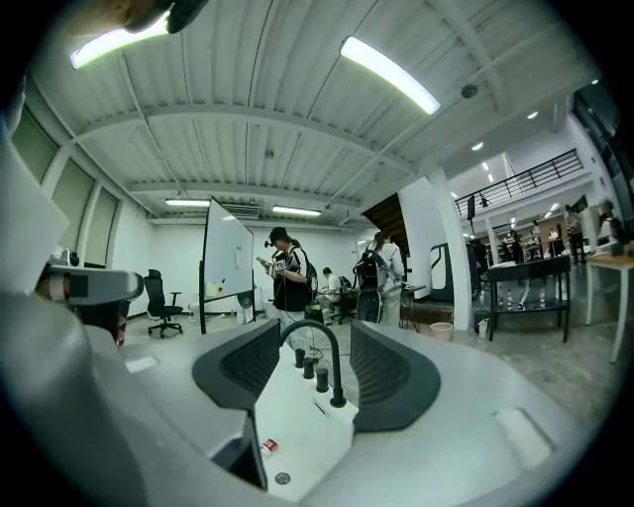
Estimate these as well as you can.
camera to point (x=319, y=222) distance pls
a: 7.56 m
b: 4.54 m
c: 12.59 m
d: 2.72 m
Answer: b
I need to know: is point (x=425, y=249) over 1.4 m from the camera?
a: No
b: Yes
Answer: b
Point (x=285, y=308) and point (x=389, y=152): which is further from the camera?
a: point (x=389, y=152)
b: point (x=285, y=308)
Answer: a
